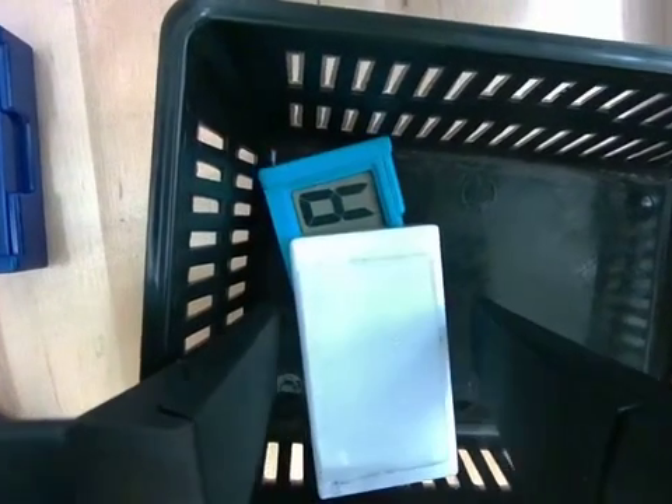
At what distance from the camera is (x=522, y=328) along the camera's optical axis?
88 millimetres

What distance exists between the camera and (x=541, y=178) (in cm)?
13.6

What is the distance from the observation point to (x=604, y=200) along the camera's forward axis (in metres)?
0.14

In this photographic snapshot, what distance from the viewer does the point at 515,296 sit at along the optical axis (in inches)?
5.46

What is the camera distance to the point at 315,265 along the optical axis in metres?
0.10

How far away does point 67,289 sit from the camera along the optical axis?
0.13m

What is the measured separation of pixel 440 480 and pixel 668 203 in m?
0.11

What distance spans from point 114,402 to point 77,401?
0.09 meters

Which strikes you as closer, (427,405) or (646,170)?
(427,405)

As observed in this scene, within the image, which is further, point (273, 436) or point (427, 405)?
point (273, 436)

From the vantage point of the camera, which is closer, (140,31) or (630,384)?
(630,384)

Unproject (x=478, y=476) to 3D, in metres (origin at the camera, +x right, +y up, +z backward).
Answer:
(0.038, -0.060, -0.121)

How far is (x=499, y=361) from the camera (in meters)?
0.09

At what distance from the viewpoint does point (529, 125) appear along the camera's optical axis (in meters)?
0.11

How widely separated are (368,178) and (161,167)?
5.6 cm

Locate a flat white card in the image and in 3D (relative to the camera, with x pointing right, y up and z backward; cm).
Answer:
(371, 356), at (0.8, -2.2, -9.8)

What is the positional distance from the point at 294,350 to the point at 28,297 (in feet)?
0.25

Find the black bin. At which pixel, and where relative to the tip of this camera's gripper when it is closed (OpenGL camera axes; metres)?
(569, 210), offset (0.059, 0.031, -0.029)

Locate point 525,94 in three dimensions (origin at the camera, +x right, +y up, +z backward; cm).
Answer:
(4.1, 3.4, -9.7)
